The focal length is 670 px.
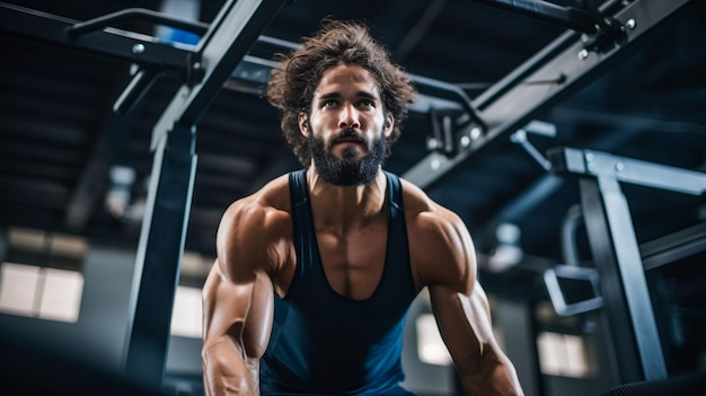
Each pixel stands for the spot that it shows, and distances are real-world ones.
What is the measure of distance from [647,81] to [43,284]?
243 inches

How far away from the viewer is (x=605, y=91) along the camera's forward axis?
5.04 meters

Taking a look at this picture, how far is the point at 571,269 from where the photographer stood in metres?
3.61

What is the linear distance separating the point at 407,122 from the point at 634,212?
3663mm

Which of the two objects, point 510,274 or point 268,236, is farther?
point 510,274

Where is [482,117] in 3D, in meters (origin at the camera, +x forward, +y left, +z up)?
(2.79, -0.54, 0.33)

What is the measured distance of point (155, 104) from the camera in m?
5.43

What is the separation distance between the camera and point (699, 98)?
15.6 feet

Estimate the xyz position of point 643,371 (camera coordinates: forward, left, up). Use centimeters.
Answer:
(237, -103, -62)

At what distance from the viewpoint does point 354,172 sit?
175cm

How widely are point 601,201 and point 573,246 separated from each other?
52.2 inches

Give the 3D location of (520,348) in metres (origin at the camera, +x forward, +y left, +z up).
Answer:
(8.90, -2.24, -2.00)

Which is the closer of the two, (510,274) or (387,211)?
(387,211)

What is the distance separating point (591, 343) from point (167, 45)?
8585 millimetres

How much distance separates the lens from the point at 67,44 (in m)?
2.18

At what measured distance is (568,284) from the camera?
341cm

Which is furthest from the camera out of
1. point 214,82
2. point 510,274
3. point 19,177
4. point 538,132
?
point 510,274

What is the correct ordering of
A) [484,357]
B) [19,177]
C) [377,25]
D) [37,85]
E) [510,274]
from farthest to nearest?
[510,274], [19,177], [37,85], [377,25], [484,357]

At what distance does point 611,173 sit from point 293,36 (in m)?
2.52

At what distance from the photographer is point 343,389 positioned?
1.82 meters

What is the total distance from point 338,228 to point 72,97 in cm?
429

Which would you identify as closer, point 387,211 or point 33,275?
point 387,211

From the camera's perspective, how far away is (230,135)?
19.5 feet
